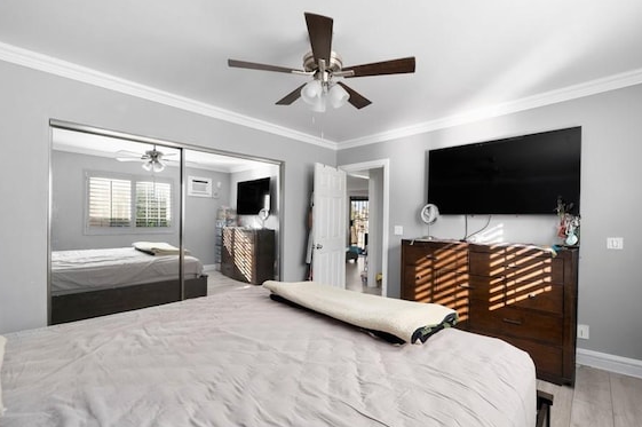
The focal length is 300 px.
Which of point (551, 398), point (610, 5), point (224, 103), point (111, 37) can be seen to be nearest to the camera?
point (551, 398)

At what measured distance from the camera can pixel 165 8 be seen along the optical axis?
1809mm

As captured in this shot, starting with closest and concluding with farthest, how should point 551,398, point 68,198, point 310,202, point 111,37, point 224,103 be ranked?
1. point 551,398
2. point 111,37
3. point 68,198
4. point 224,103
5. point 310,202

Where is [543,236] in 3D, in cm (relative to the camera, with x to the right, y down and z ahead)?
(217, 22, 281)

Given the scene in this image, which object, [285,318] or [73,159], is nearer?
[285,318]

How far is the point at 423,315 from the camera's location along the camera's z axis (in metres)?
1.42

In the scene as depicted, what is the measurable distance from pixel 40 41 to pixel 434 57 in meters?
2.81

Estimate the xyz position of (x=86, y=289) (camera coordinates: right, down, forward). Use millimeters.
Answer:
(-2008, 651, 2658)

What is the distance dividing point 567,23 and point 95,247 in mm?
3939

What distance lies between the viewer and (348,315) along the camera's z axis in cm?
146

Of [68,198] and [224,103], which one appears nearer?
[68,198]

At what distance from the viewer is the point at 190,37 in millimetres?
2078

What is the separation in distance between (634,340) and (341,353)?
2790 mm

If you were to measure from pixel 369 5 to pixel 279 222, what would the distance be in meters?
2.78

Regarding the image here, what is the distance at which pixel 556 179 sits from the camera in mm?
2683

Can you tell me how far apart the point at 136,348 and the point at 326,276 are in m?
3.18

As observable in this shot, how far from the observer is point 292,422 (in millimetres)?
788

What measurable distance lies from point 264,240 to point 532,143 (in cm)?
319

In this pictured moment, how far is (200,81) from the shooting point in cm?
274

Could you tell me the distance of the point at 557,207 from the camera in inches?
105

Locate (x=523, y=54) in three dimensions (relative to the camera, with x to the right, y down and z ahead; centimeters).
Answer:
(149, -116, 213)

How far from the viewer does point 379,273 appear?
230 inches
